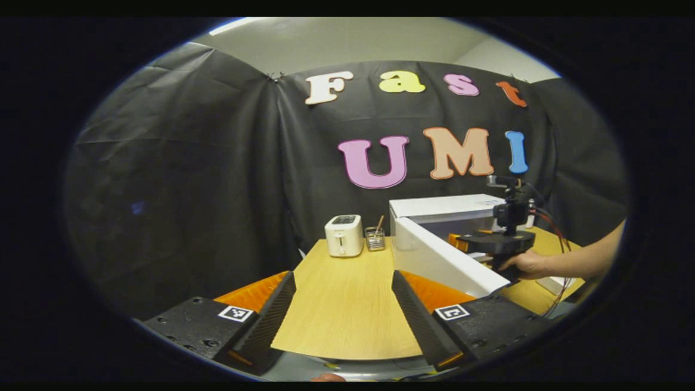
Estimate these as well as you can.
### Is the wooden table located at (344, 307) more than 73 cm from where the picture was taken?
No

### How far does pixel (357, 162) sit from the wooden table located at (344, 307) (centimetres)? Leave out the unit.
65.8

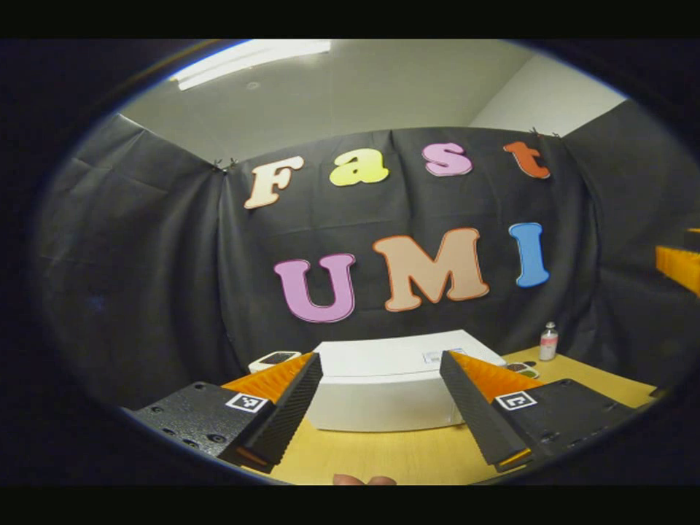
### Is the white microwave located at (388, 386) more than 20 cm from where the picture was taken?
Yes

### How far does the white microwave located at (388, 386) sit from pixel (444, 149) (centimetres)? Leave out the unit.
80.8

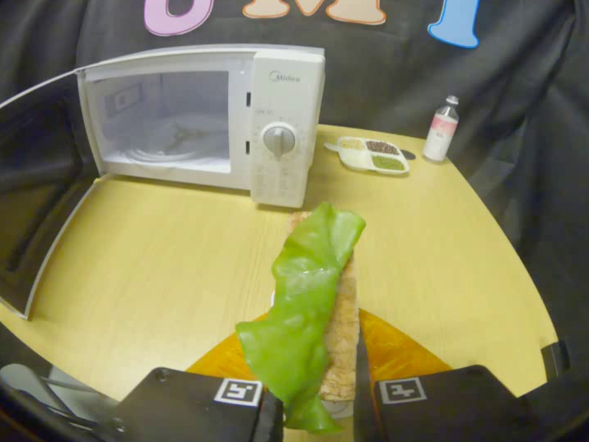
### Is the microwave located at (198, 121) more than 30 cm from where the picture was taken?
Yes

### How far does pixel (474, 35) sit from the table located at (158, 270) (centimetres)? Leave out the unit.
88.6

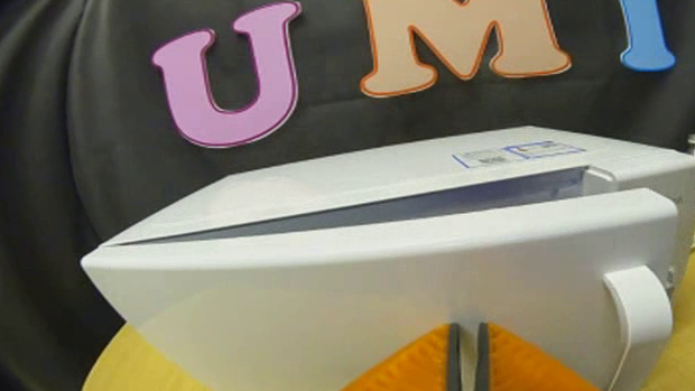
### Is pixel (559, 378) more than 4 cm from where the picture was taken?
Yes

### How far does pixel (176, 145) sit from the white microwave located at (380, 291) (centimetres)? Leave out the unit.
60.2

